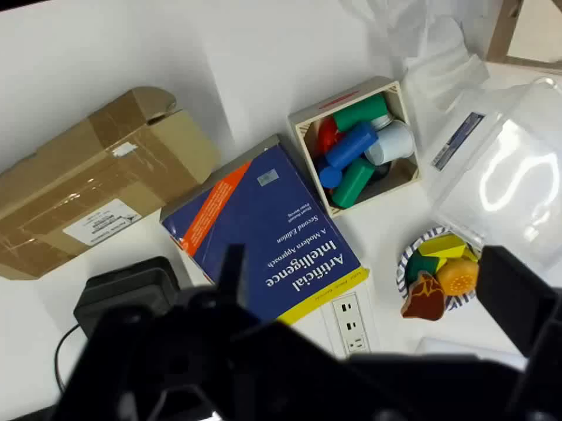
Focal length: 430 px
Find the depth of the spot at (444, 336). Somewhere near 28.5 inches.
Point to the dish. (401, 271)
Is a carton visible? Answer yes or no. yes
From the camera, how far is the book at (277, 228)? It's about 21.7 inches away.
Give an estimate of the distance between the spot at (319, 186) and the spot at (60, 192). They're about 11.3 inches apart.
